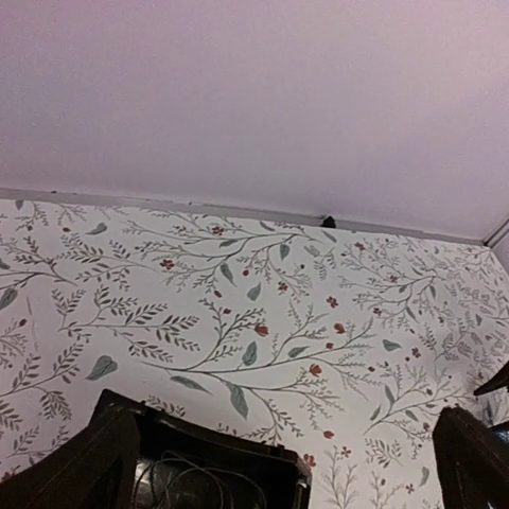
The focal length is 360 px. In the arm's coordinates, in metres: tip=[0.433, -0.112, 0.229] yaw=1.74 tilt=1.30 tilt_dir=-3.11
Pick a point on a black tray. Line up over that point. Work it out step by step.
Black tray: pixel (279, 471)
Going straight down, the gripper lands at: (165, 497)
Offset right in the picture: about 0.078 m
Offset up in the picture: about 0.028 m
Picture right, in the arm's axes = (cos(yaw), sin(yaw)) = (cos(1.74), sin(1.74)) = (-0.168, 0.986)
Picture up, in the arm's axes = (-sin(yaw), cos(yaw)) = (-0.986, -0.168)
Move = offset right * picture right + offset up * picture up = 0.078 * (-0.168, 0.986) + 0.028 * (-0.986, -0.168) = (-0.041, 0.072) m
Goal = tip + move = (0.433, -0.112) + (-0.041, 0.072) = (0.392, -0.040) m
Distance to move = sqrt((-0.041)^2 + 0.072^2) = 0.083 m
Lined up before moving (within 0.02 m)? 0.083 >= 0.02, so no
